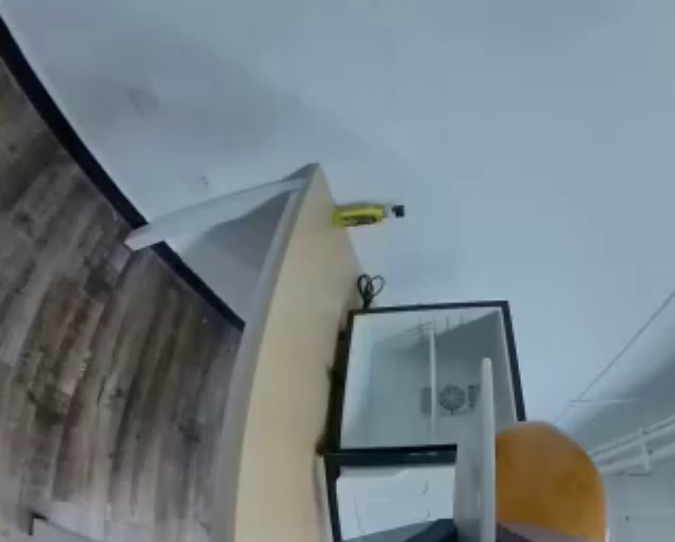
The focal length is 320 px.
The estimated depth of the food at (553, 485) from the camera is 0.098 metres.
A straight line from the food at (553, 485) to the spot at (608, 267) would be 1.220 metres long.
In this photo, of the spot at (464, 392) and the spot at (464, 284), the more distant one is the spot at (464, 284).
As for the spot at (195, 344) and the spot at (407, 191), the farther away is the spot at (195, 344).
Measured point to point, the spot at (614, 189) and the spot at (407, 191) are 0.606 metres apart.
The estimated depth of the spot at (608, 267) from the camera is 0.923 metres.
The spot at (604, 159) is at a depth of 0.669 metres.
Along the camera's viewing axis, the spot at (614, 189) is 0.713 metres out.
